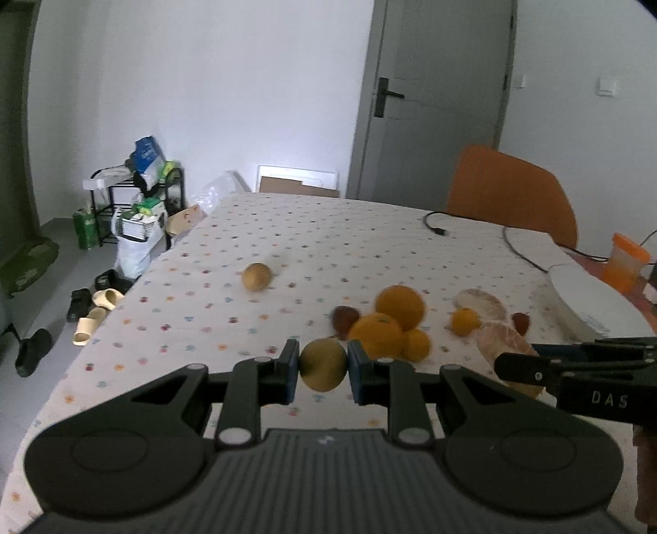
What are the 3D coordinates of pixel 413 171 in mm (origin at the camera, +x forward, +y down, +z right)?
(1675, -606, 503)

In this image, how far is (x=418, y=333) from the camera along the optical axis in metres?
0.225

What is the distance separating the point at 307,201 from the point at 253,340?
1.159 ft

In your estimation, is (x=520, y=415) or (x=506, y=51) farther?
(x=506, y=51)

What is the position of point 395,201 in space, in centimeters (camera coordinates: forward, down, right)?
(176.9, -44.0, 40.6)

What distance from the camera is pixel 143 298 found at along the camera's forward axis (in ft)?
0.798

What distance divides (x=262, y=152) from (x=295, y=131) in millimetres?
230

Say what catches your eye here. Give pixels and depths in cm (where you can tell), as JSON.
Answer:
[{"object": "round yellow-brown fruit", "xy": [322, 362], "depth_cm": 14.0}, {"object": "orange cup", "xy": [626, 263]}, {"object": "dark red fruit", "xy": [345, 318], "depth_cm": 23.8}, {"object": "orange chair", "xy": [509, 192], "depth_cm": 75.3}, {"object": "matching fruit", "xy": [257, 276], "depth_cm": 27.2}, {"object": "dotted tablecloth", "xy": [328, 238], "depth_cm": 40.5}]

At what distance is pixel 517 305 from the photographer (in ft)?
1.031

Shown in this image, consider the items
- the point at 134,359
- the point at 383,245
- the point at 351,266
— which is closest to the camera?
the point at 134,359

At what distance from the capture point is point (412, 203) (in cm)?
177.2

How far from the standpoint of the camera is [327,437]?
0.060 metres

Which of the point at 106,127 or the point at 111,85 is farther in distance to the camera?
the point at 106,127

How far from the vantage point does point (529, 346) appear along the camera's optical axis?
0.175 metres

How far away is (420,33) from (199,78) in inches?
50.61

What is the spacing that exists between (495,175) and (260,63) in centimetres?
138.2

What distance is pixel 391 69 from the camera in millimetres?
1378

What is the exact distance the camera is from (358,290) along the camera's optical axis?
30.5cm
